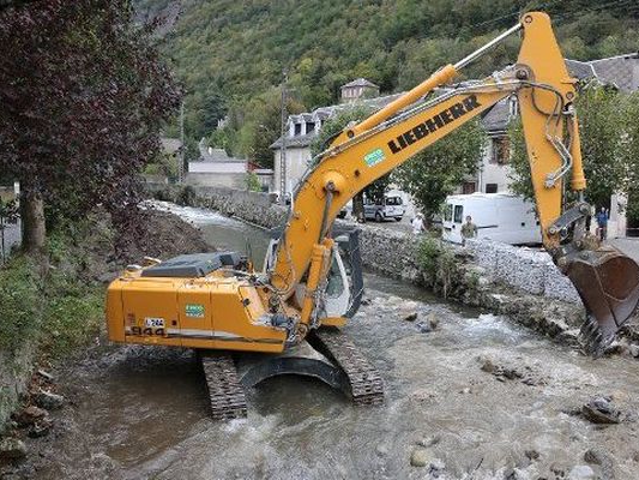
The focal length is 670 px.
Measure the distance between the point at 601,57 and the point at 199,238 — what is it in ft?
147

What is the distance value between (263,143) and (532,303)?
5032 cm

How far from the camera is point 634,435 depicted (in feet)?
27.8

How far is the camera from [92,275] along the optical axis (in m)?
15.8

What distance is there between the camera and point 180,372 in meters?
11.0

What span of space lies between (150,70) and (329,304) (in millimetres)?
4532

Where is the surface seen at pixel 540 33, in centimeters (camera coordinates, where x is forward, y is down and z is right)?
(878, -269, 286)

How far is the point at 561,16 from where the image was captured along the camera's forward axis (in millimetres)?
65335

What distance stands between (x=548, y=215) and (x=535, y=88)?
170 cm

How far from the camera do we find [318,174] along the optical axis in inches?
372

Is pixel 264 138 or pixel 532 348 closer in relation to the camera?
pixel 532 348

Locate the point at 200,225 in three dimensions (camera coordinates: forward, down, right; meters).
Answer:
(37.77, -0.84, -6.65)

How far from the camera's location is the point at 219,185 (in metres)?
60.4

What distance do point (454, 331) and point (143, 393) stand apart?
21.6ft

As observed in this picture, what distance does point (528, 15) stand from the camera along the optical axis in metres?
8.69

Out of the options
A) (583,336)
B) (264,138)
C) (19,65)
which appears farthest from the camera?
(264,138)

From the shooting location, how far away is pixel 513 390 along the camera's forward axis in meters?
10.2

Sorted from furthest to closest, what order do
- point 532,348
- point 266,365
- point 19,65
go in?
1. point 532,348
2. point 266,365
3. point 19,65

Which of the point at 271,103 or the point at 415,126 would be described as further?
the point at 271,103

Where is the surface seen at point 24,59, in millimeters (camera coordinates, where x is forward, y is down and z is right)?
(6011, -1612, -2635)

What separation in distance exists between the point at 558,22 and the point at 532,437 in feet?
212

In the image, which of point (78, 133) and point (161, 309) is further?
point (161, 309)

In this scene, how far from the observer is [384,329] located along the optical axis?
554 inches
